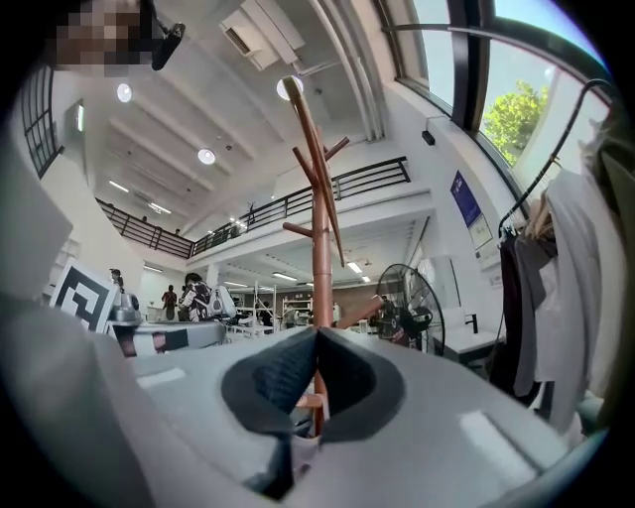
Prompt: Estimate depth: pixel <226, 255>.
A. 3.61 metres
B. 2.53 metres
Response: A

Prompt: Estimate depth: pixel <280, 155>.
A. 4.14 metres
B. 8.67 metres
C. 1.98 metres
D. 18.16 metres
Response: A

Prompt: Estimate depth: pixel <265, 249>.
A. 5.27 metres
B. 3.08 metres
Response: B

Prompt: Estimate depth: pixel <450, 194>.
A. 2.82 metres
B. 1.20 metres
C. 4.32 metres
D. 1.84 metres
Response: B

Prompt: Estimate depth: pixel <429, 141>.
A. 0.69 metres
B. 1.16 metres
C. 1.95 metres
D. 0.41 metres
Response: B

